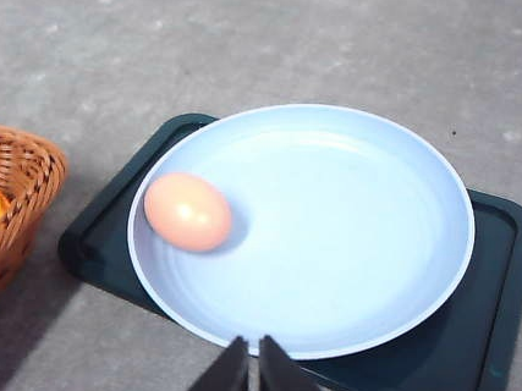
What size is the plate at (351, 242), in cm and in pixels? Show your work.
Actual size ≈ 19.3 cm
Edge pixels: (127, 232), (473, 232)
Size in pixels = 473 − 127 = 346 px
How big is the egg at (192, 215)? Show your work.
Actual size ≈ 5.5 cm
Edge pixels: (151, 183), (224, 241)
Size in pixels = √((224 − 151)² + (241 − 183)²) = 93 px
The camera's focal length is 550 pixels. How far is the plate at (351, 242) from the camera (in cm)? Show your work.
Depth = focal length × actual size ÷ size in pixels = 550 × 19.3 ÷ 346 = 30.7 cm
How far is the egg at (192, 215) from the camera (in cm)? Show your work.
Depth = focal length × actual size ÷ size in pixels = 550 × 5.5 ÷ 93 = 32.5 cm
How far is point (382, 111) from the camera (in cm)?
43.2
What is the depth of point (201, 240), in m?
0.317
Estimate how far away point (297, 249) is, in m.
0.334
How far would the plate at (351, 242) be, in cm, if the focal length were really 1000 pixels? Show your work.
Depth = focal length × actual size ÷ size in pixels = 1000 × 19.3 ÷ 346 = 55.8 cm
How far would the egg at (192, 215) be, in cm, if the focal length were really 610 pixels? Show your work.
Depth = focal length × actual size ÷ size in pixels = 610 × 5.5 ÷ 93 = 36.1 cm
